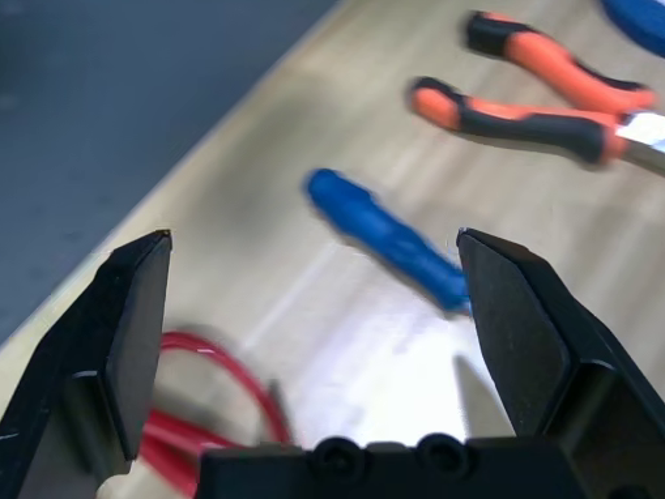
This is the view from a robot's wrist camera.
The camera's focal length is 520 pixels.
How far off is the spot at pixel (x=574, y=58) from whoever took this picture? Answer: 0.256 m
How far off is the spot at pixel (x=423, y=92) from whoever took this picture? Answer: 0.259 m
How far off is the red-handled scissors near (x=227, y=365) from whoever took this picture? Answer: 0.220 m
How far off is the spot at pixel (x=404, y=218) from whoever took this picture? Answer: 0.238 m
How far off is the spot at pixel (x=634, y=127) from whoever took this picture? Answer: 0.232 m
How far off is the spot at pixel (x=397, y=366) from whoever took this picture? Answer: 0.209 m
